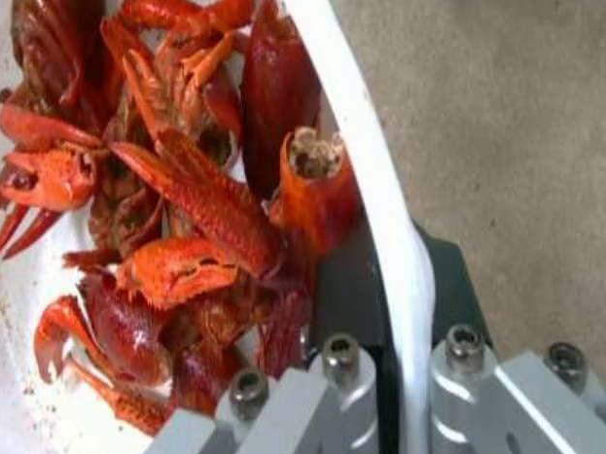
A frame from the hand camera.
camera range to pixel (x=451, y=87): 720 mm
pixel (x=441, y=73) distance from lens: 728 mm
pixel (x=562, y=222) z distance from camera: 646 mm
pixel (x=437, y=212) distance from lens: 742 mm
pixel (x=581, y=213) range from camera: 633 mm
